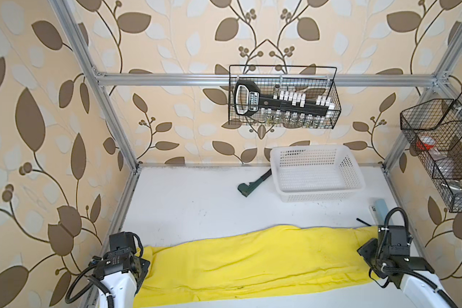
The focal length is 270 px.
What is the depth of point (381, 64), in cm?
90.9
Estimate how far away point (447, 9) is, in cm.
78.9
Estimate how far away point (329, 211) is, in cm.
107.1
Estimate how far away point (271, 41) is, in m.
0.853
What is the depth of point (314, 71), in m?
0.925
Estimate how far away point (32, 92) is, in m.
0.687
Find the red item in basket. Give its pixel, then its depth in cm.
(419, 144), 83.6 cm
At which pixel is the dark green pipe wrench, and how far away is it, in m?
(245, 189), 1.128 m
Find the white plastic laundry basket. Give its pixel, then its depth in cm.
(314, 173), 120.7 cm
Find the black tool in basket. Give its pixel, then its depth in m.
(249, 100), 0.866 m
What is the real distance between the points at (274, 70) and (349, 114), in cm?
35.6
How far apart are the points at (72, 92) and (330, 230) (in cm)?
97.8
